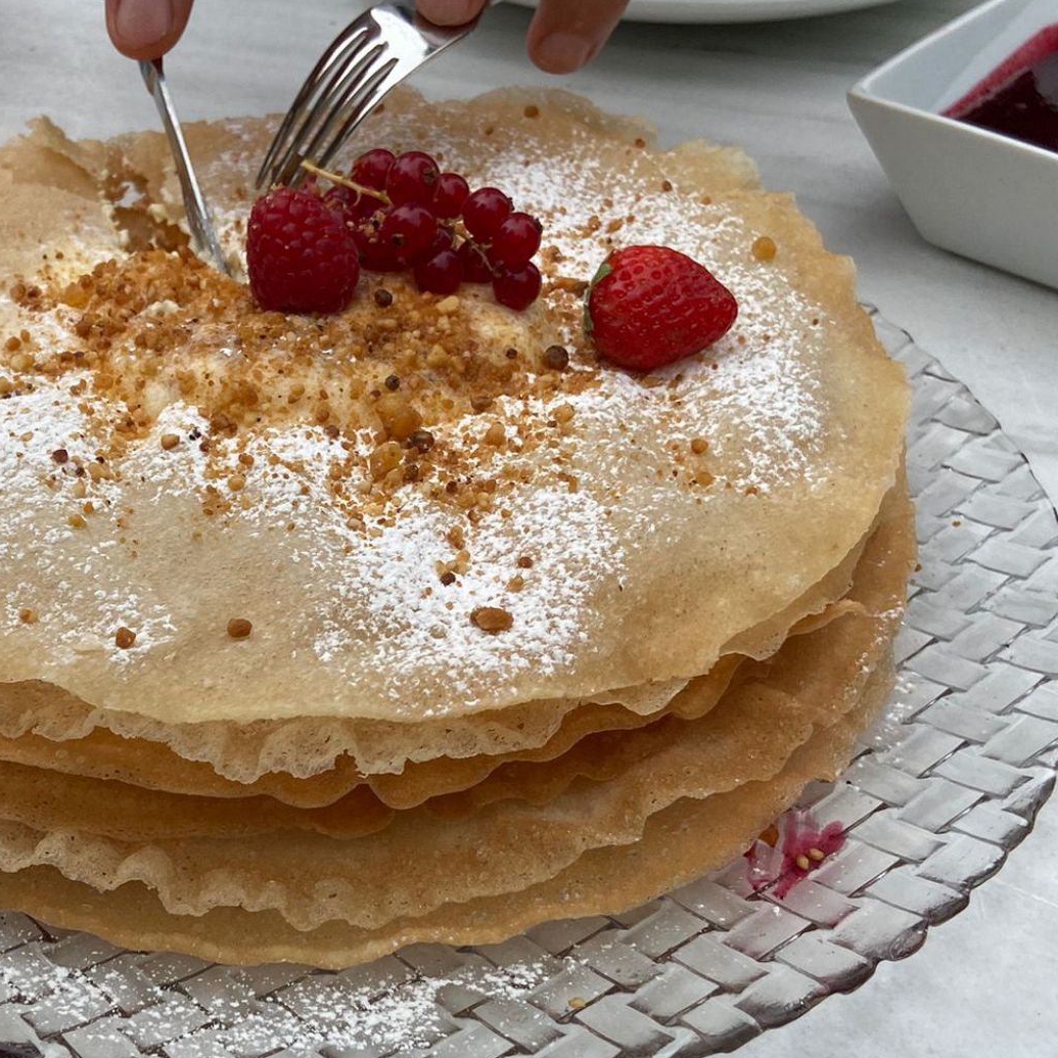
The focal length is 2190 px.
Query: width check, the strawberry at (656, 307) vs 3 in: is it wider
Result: Nope
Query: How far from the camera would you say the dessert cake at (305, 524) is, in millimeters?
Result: ~435 mm
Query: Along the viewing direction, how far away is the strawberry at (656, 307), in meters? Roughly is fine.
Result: ~0.46 m
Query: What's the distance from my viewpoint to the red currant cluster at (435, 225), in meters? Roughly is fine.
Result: ~0.49 m
